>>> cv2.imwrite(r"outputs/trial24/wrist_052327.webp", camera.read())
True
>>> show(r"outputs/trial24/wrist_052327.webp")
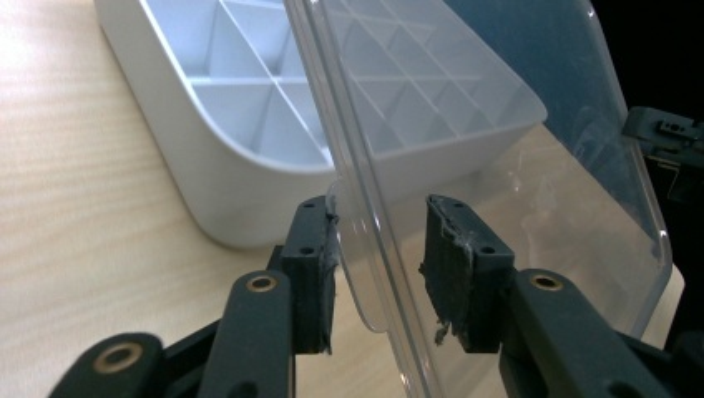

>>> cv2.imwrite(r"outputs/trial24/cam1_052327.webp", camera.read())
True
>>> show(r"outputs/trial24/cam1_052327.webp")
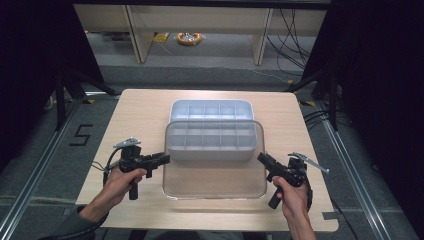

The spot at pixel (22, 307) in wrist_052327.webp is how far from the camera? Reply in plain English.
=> 140mm from the camera.
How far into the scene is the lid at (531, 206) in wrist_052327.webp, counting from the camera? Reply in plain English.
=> It's 193mm away.
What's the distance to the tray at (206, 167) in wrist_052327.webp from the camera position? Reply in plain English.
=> The depth is 156mm.
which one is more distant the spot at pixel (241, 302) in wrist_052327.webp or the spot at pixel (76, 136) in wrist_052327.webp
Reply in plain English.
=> The more distant is the spot at pixel (76, 136) in wrist_052327.webp.
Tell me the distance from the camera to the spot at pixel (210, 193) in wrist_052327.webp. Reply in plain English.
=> That's 165mm.
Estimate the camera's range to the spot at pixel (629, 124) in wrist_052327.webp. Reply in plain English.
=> About 278mm.
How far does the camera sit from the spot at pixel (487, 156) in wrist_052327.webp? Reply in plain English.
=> Roughly 188mm from the viewpoint.
